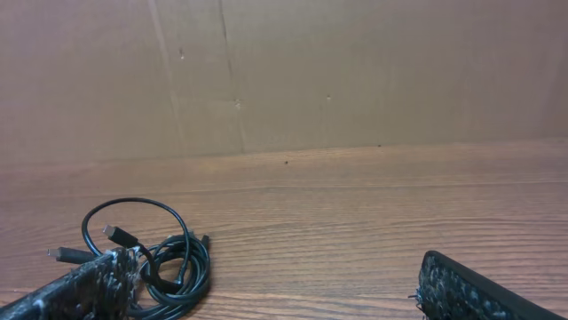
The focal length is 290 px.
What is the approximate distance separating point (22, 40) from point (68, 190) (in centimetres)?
33.9

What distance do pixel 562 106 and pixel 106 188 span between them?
2.942ft

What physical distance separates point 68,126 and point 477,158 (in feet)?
2.896

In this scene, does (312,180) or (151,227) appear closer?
(151,227)

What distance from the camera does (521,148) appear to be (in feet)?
1.746

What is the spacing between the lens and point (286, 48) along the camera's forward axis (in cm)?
55.4

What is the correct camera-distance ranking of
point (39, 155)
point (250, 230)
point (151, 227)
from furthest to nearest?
point (39, 155) > point (151, 227) > point (250, 230)

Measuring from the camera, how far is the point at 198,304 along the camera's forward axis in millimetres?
302

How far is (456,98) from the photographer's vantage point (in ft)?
1.819

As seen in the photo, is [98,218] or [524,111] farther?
[524,111]

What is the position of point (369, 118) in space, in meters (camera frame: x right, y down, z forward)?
(0.181, -0.082, 0.592)

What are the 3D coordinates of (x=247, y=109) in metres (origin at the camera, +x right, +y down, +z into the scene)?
(-0.073, -0.104, 0.614)

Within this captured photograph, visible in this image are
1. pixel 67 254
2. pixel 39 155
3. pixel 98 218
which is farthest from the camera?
pixel 39 155

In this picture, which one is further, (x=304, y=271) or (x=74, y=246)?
(x=74, y=246)

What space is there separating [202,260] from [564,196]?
486mm

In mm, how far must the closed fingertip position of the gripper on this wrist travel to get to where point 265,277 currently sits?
252

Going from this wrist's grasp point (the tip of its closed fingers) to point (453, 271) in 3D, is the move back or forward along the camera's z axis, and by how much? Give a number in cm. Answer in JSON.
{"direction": "back", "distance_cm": 1.8}

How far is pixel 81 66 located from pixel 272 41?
0.421 meters

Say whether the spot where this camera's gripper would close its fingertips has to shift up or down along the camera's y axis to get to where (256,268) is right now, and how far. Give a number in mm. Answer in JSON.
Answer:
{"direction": "down", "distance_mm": 94}

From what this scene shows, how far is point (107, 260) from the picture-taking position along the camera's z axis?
8.2 cm

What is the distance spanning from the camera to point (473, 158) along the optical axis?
514 millimetres

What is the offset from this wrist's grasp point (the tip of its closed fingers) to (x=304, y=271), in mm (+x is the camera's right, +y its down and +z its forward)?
(27, 93, 232)

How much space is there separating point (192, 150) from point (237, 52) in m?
0.249

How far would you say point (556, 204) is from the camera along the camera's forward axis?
0.378 metres

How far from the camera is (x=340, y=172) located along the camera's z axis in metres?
0.529

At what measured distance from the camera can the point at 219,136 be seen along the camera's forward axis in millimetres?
648

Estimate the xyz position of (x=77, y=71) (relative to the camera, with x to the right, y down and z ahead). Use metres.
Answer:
(-0.445, -0.190, 0.623)
